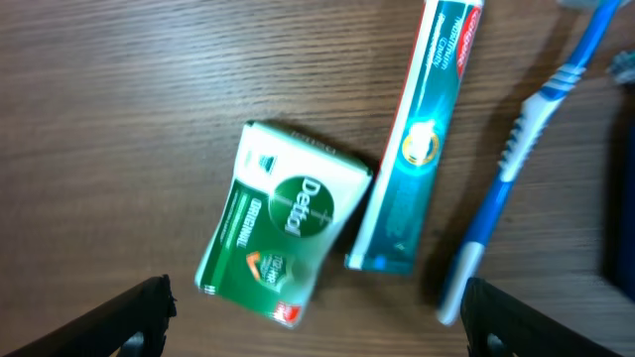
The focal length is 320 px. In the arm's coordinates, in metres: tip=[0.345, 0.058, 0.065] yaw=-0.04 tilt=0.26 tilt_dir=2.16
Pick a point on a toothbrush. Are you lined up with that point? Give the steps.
Toothbrush: pixel (541, 104)
Where the gripper would land: (333, 230)
Offset right in the picture ≈ 0.083 m
Offset up in the picture ≈ 0.054 m
Picture right, in the arm's axes = (cos(yaw), sin(yaw)) = (cos(-0.04), sin(-0.04)) = (0.999, -0.040)
Picture up, in the arm's axes = (-sin(yaw), cos(yaw)) = (0.040, 0.999)
Move = offset right × picture right + offset up × picture up = 0.083 × (0.999, -0.040) + 0.054 × (0.040, 0.999) = (0.085, 0.051) m
New position = tip + move = (0.345, 0.058) + (0.085, 0.051) = (0.430, 0.109) m
Length of the move = √(0.085² + 0.051²) = 0.099 m
Lined up (within 0.02 m)? 0.099 ≥ 0.02, so no
